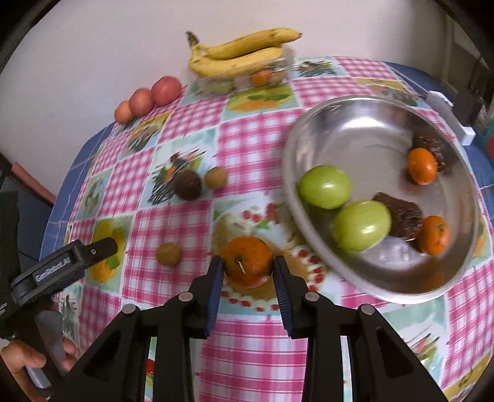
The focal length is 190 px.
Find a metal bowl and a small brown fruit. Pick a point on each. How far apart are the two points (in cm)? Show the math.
Metal bowl: pixel (346, 124), depth ≈ 19.2 cm
Small brown fruit: pixel (168, 254), depth ≈ 17.6 cm
Gap in the image plane ≈ 25.2 cm
Depth gap = 19.2 - 17.6 = 1.6 cm
Distance = √(gap in the image plane² + depth gap²) = √(25.2² + 1.6²) = 25.3 cm
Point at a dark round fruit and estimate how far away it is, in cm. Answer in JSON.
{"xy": [187, 185], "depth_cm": 19.8}
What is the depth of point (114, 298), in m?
0.19
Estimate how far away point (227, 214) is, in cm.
19.8
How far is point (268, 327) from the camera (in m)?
0.14
